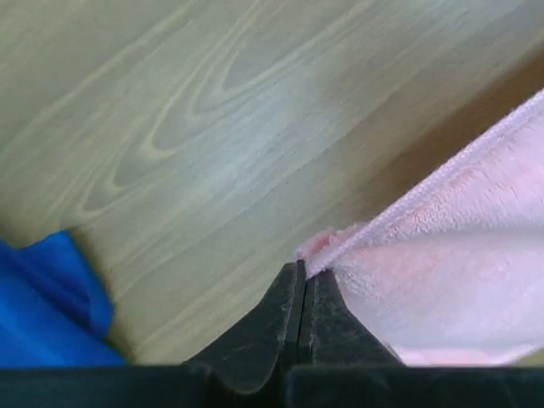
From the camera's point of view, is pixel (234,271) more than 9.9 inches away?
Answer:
Yes.
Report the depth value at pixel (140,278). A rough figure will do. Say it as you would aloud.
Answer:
Thirteen inches.
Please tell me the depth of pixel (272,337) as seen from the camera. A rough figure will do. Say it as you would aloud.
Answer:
Four inches.
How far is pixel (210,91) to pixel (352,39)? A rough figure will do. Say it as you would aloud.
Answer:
Three inches.
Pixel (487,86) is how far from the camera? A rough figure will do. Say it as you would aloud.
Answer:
Eleven inches.
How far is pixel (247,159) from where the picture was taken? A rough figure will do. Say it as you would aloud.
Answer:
Twelve inches.
